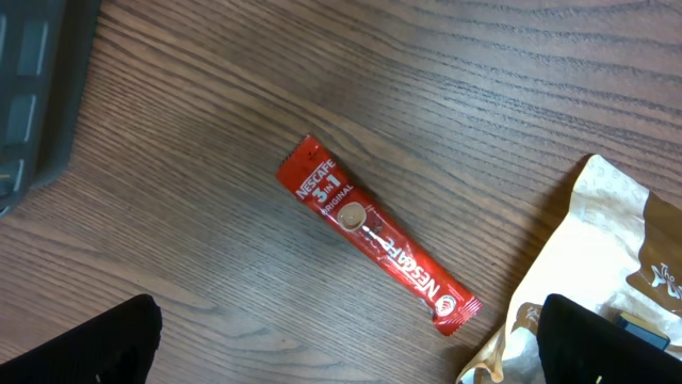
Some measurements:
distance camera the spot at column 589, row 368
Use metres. It's 0.072 m away.
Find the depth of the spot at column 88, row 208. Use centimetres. About 23.9 cm from the camera.
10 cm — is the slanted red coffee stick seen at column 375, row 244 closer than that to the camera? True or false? false
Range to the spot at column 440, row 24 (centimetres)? It's about 18.7 cm away.
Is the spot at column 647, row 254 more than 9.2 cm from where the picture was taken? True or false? true
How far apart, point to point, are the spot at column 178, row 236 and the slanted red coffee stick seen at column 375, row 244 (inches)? Just about 5.4 in.
